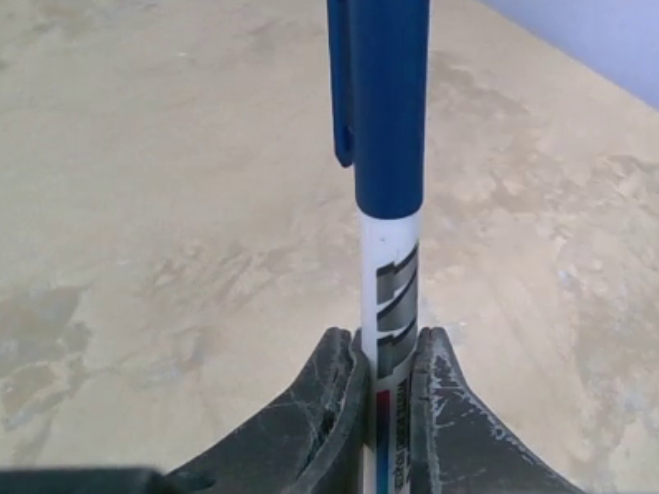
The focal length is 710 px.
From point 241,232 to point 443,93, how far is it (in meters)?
0.231

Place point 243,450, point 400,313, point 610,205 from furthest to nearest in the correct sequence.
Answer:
point 610,205, point 400,313, point 243,450

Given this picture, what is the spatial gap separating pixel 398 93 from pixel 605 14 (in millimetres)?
648

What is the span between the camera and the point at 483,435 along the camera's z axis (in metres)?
0.087

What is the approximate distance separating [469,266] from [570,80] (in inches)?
10.29

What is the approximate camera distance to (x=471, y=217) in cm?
53.1

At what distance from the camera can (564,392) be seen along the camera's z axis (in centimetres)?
45.1

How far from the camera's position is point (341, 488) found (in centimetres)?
8.0

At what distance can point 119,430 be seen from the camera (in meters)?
0.408

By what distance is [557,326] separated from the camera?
1.579ft

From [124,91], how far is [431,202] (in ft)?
0.812

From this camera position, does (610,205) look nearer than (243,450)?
No

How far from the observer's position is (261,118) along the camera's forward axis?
563mm

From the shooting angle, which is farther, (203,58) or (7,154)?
(203,58)

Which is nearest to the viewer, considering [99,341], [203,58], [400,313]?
[400,313]

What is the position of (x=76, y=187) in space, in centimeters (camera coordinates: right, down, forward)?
(-16.6, -4.0, 50.1)

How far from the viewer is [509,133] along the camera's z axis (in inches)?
23.40

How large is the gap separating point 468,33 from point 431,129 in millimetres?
147

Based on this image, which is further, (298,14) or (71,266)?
(298,14)

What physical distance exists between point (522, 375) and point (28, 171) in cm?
35.6

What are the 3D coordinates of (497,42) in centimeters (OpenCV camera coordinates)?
(16.4, -19.9, 67.0)

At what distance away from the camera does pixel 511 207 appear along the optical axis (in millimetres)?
543

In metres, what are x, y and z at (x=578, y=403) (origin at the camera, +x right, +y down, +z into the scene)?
(0.162, 0.102, 0.448)
